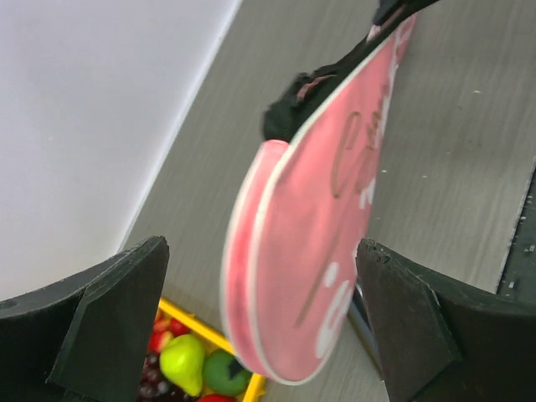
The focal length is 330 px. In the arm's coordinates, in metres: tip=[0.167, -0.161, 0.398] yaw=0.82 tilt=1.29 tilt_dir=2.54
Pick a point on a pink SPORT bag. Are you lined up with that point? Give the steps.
Pink SPORT bag: pixel (324, 126)
Going straight down, the gripper lands at: (389, 304)
Gap right in the image ≈ 0.019 m (measured in the arm's xy plane; from this camera angle, the point appears left of the landing spot)
Gap up in the image ≈ 0.089 m
Image right, in the arm's axes = (cos(yaw), sin(yaw)) = (cos(0.82), sin(0.82)) = (0.682, 0.731)
Image up, in the arm's axes = (-sin(yaw), cos(yaw)) = (-0.731, 0.682)
Move = gap right * image right + gap up * image up = 0.019 * (0.682, 0.731) + 0.089 * (-0.731, 0.682) = (-0.052, 0.075) m
Target = tip + move = (0.167, -0.161) + (-0.052, 0.075) = (0.115, -0.086) m
Length of the move = sqrt((-0.052)^2 + 0.075^2) = 0.091 m
Lined up (within 0.02 m)? 0.091 >= 0.02, so no
